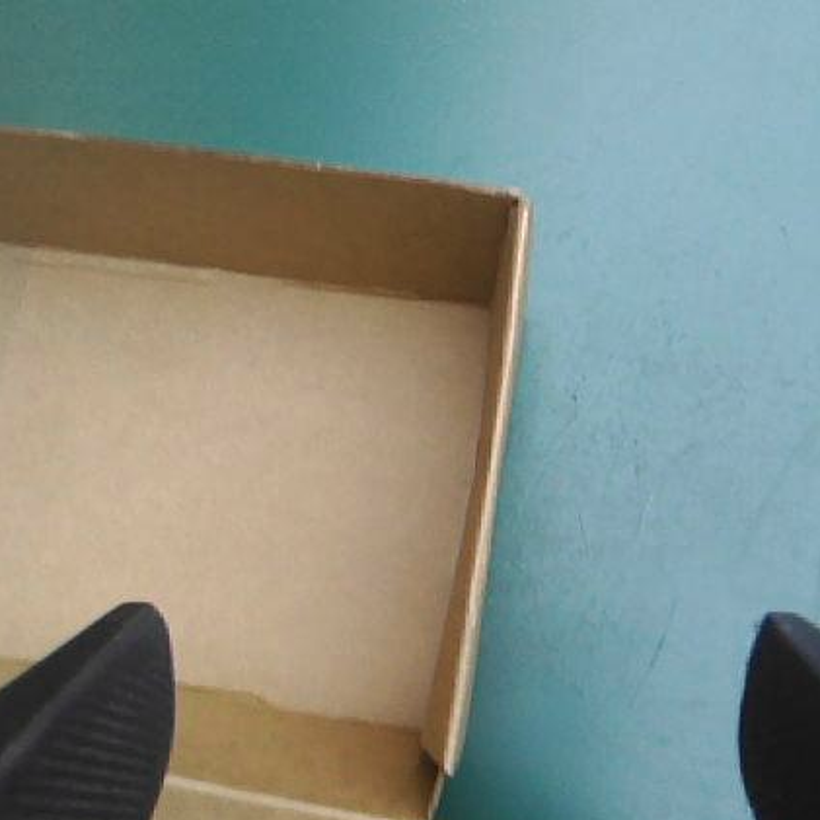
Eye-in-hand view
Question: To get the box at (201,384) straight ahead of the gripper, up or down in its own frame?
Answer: down

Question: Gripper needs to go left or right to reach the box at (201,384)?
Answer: left

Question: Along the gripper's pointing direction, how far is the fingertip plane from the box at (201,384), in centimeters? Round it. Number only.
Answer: 28

